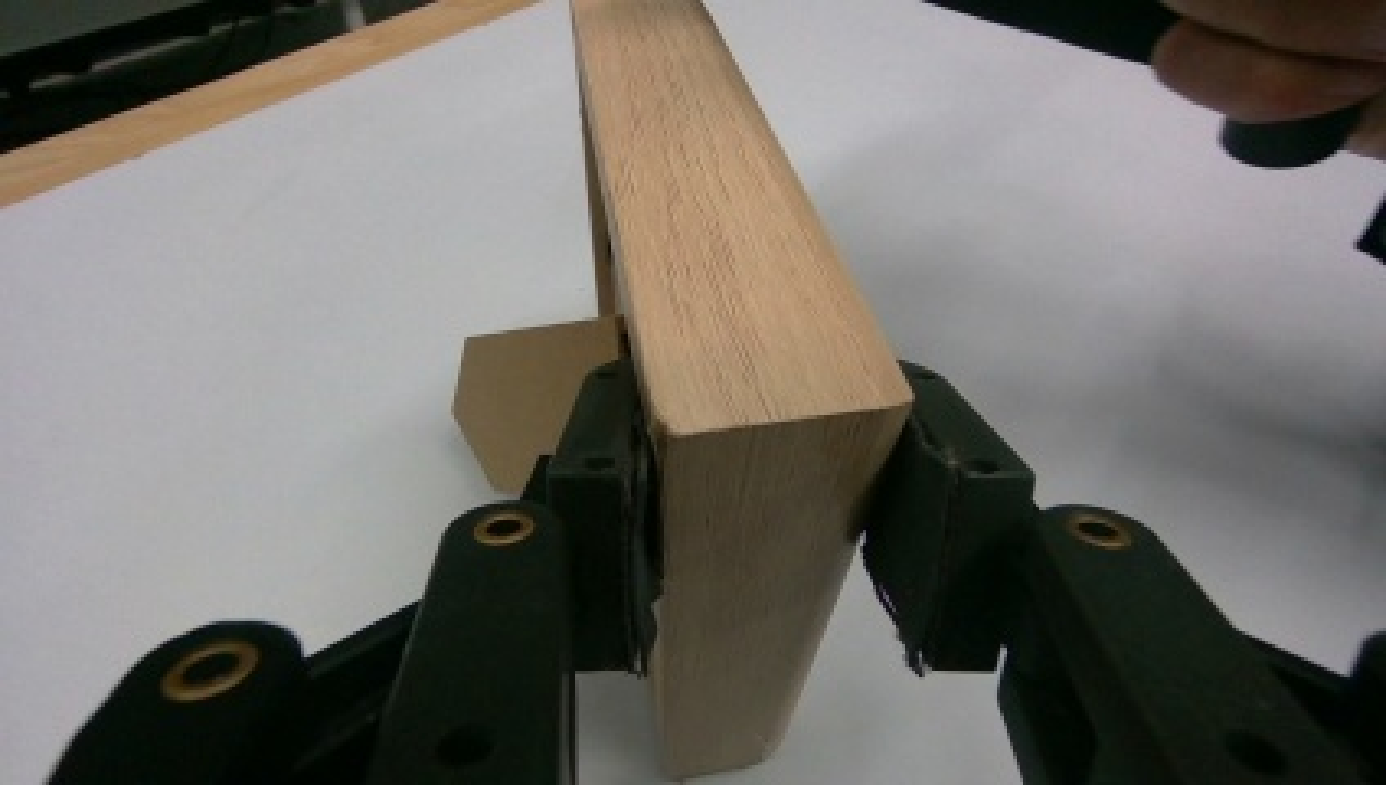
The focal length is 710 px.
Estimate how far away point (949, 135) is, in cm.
34.5
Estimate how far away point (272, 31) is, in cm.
181.5
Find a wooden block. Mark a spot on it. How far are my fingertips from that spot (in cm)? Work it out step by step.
Where the fingertips would meet: pixel (756, 405), depth ≈ 11.2 cm
Wooden block: pixel (720, 246), depth ≈ 7.7 cm
Ahead = object depth - fingertip depth = 7.7 - 11.2 = -3.5 cm
Right of the fingertips ≈ -0.7 cm
Down from the fingertips ≈ -1.8 cm
Total distance = √(ahead² + right² + down²) = √((-3.5)² + (-0.7)² + (-1.8)²) = 4.0 cm
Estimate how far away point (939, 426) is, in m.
0.070
